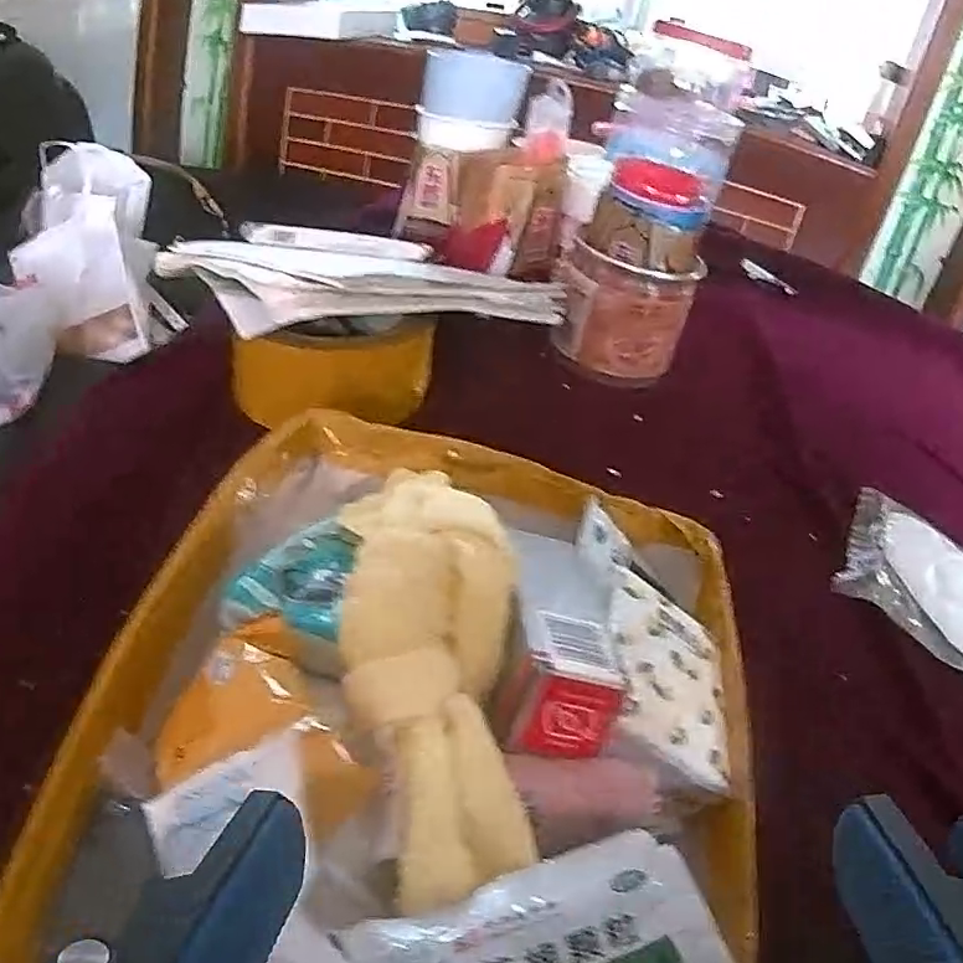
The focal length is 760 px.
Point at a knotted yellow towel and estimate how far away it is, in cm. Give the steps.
Pixel: (433, 629)
Endpoints: (343, 699), (492, 686)
Apparent size = sqrt((492 - 343)^2 + (699 - 686)^2) = 150 px
Actual size ≈ 3.9 cm
Distance = focal length * actual size / apparent size = 760 * 3.9 / 150 = 19.8 cm
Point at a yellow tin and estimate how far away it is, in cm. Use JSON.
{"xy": [334, 356], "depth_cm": 33.7}
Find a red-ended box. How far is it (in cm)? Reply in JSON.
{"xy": [570, 691], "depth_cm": 19.1}
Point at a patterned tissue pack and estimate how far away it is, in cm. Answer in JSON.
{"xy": [675, 679], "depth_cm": 23.6}
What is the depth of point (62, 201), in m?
0.780
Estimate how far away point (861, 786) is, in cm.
28.7
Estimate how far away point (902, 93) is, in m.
1.040
